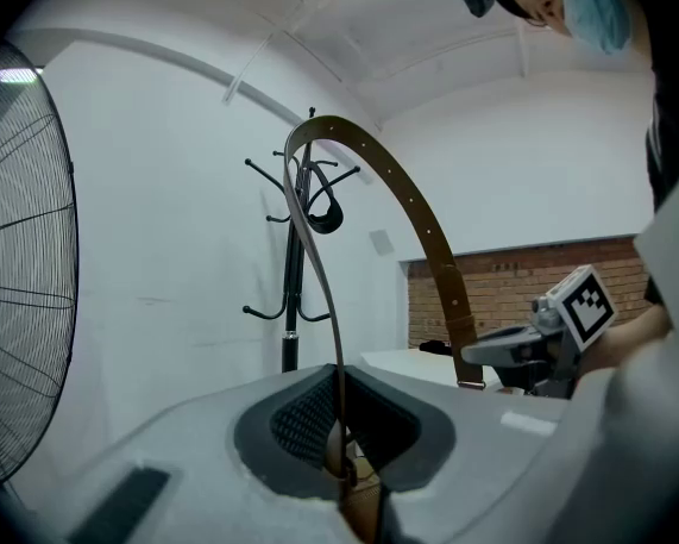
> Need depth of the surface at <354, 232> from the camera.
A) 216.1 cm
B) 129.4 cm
B)
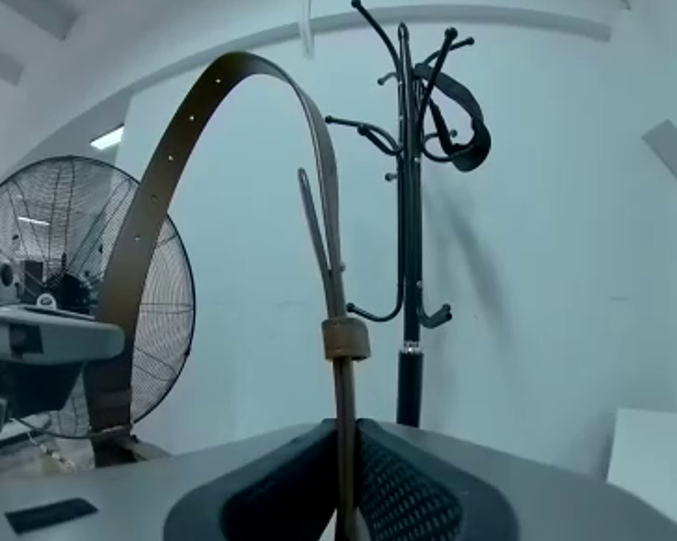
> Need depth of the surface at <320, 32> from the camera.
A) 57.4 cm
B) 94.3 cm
B)
